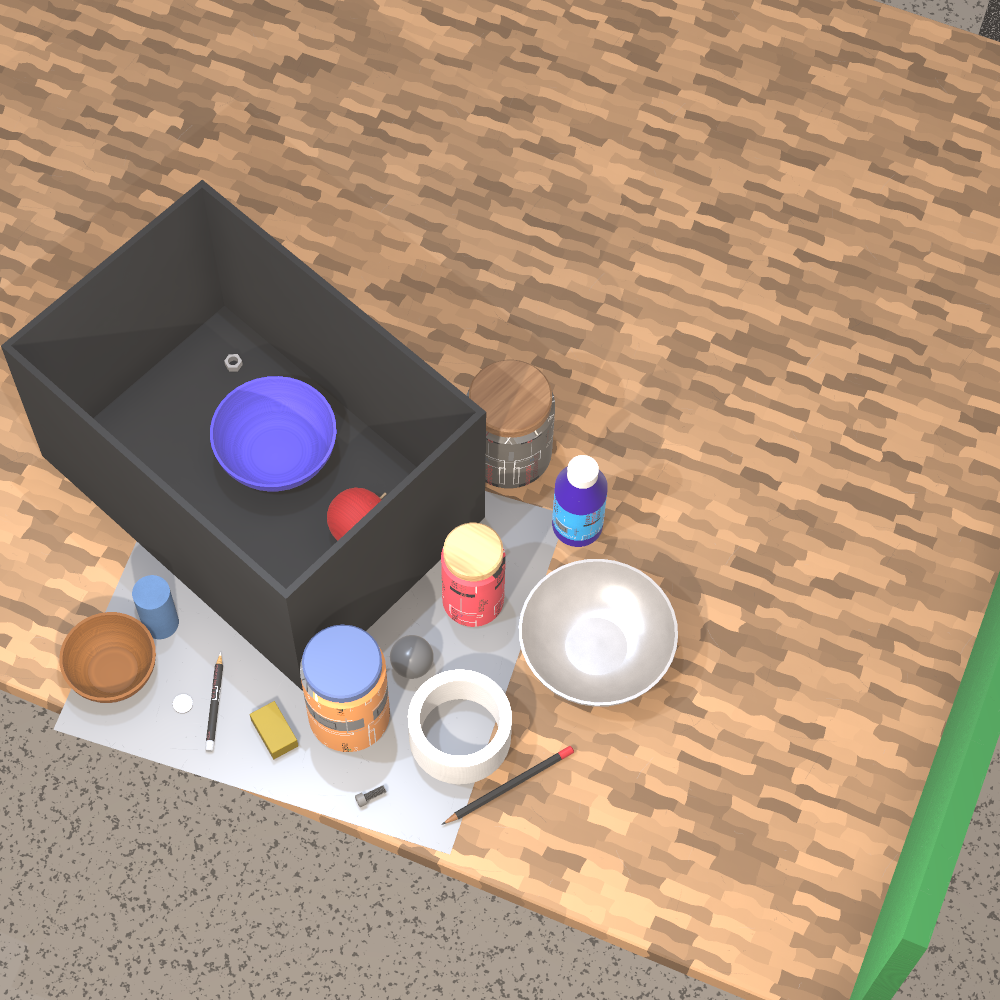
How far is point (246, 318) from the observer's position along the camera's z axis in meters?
2.278

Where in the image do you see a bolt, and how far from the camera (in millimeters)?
(369, 795), 2050 millimeters

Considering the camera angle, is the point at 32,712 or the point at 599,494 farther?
the point at 32,712

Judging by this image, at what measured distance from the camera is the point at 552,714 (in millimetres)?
2098

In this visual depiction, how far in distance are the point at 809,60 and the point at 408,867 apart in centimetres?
123.2

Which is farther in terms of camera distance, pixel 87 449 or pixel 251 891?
pixel 251 891

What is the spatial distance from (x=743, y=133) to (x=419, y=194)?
371 mm

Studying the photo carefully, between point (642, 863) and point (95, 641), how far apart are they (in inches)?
22.60

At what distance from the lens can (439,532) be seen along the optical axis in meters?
2.115

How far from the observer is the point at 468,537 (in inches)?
80.66

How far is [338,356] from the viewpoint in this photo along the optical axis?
215.7 centimetres

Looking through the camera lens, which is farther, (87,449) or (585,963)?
(585,963)

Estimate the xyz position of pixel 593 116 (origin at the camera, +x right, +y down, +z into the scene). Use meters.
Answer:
(0.105, -0.431, 2.423)

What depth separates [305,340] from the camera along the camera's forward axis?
7.198ft

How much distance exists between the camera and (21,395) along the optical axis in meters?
2.100

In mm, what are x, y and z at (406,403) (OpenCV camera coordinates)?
(-91, -94, 2111)

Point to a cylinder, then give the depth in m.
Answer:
(155, 606), 2.065 m

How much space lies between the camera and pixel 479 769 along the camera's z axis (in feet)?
6.689

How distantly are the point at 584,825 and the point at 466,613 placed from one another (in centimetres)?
23.5
